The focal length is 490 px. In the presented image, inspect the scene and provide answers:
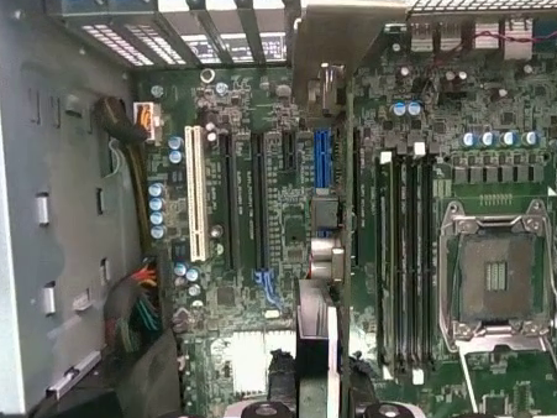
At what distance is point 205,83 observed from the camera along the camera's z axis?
318 mm

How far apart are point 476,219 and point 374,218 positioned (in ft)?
0.22

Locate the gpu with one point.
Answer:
(315,341)

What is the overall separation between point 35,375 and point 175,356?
0.12m

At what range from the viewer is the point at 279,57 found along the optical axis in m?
0.30

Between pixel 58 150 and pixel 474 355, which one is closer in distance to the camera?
pixel 58 150

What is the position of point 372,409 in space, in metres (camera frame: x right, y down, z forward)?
(0.021, 0.045, 0.106)

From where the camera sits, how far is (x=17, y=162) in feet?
0.62

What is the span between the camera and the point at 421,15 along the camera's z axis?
0.28 meters

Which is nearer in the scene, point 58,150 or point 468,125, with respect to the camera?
point 58,150

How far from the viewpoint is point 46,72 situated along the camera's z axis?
213mm

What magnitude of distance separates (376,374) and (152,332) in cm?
15.0

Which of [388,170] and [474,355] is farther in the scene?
[474,355]

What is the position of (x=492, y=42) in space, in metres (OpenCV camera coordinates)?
(0.126, -0.098, 0.284)

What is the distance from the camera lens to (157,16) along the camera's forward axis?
21.8cm

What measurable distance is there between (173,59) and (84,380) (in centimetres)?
18.4

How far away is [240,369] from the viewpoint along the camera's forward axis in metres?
0.33

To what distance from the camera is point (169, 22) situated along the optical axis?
0.23 m
